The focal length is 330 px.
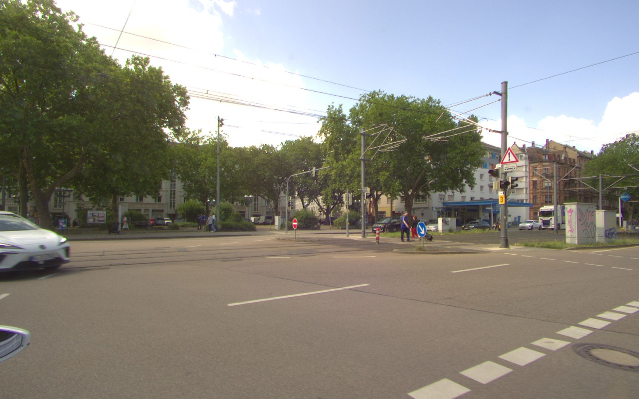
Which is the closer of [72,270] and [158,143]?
[72,270]

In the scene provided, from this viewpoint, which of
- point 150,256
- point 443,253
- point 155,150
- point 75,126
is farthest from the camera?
point 155,150

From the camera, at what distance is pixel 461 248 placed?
576 inches

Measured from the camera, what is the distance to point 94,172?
36.1 m

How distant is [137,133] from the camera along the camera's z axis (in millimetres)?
27991

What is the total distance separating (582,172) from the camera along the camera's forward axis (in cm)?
7935

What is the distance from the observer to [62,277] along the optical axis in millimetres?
7428

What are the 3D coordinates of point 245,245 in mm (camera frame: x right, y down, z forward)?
(-3723, 1906, 16359)

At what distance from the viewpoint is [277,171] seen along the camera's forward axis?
227 feet

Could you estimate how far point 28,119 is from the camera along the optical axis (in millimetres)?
23429

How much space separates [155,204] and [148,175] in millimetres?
54644

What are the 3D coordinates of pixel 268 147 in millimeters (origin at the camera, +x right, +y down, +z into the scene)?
(-10792, -11730, 69072)

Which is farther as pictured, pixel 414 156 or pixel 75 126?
pixel 414 156

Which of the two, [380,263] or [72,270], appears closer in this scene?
[72,270]

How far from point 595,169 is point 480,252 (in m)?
87.5

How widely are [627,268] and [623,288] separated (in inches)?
163

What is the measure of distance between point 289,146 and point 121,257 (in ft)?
193

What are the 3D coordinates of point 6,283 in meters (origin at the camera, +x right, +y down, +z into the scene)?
(-6.48, 1.55, 6.75)

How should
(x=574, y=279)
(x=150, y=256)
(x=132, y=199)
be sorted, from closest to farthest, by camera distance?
1. (x=574, y=279)
2. (x=150, y=256)
3. (x=132, y=199)

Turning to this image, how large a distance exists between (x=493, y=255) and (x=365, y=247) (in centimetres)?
535

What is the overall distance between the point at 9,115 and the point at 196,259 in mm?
21652

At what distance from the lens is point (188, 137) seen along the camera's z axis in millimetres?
63924

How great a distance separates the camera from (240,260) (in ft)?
34.6
